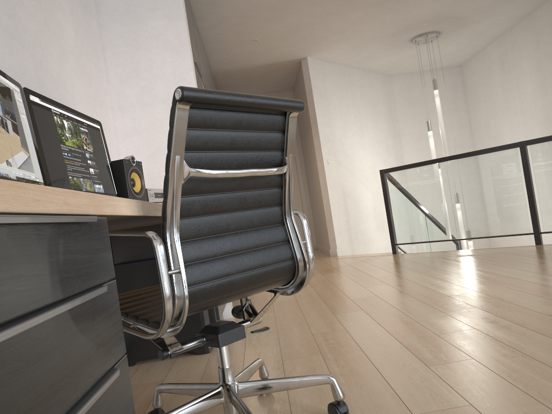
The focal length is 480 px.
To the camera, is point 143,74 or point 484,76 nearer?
point 143,74

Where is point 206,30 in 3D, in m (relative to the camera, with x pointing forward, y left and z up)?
(5.06, 0.74, 1.86)

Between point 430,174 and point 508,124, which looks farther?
point 508,124

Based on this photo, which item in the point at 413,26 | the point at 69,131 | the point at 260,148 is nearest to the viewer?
the point at 260,148

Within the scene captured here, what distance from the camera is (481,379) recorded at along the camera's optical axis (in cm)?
162

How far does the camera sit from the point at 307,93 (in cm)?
647

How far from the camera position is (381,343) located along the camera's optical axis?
2.19 meters

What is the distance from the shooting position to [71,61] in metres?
2.68

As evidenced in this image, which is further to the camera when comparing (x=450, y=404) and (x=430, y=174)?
(x=430, y=174)

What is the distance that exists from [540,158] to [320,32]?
9.05 feet

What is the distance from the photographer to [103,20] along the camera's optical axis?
11.0ft

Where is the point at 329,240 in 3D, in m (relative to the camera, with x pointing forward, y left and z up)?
(6.46, -0.72, -0.46)

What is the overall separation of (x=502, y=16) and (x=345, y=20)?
219cm

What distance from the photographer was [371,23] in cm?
558

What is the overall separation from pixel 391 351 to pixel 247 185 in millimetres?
1120

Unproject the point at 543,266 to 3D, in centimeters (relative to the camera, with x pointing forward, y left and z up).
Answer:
(345, -193, -43)

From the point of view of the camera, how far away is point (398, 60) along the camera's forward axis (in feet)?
23.7

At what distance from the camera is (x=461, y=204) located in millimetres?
5029

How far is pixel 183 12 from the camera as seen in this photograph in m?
3.38

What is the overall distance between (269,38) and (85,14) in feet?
9.26

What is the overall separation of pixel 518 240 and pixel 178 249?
712cm

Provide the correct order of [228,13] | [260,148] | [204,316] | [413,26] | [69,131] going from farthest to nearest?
[413,26] → [228,13] → [204,316] → [69,131] → [260,148]

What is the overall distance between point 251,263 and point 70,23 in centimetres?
214
